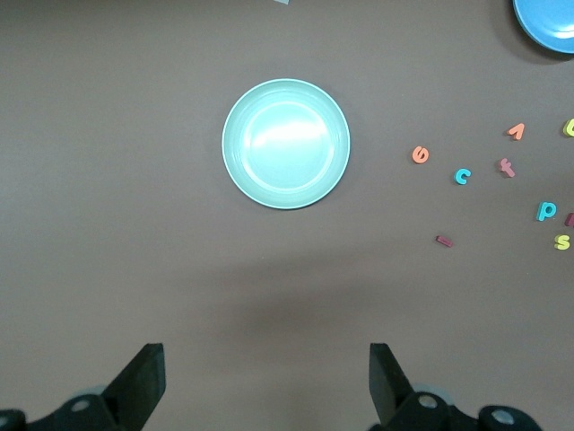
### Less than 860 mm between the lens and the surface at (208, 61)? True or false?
true

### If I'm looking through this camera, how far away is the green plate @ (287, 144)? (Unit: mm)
approximately 552 mm

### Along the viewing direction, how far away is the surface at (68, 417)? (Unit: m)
approximately 0.098 m

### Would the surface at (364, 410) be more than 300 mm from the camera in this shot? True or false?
true

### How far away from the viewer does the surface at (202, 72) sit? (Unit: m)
approximately 0.548 m

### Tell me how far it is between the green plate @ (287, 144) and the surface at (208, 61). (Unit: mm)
approximately 180 mm

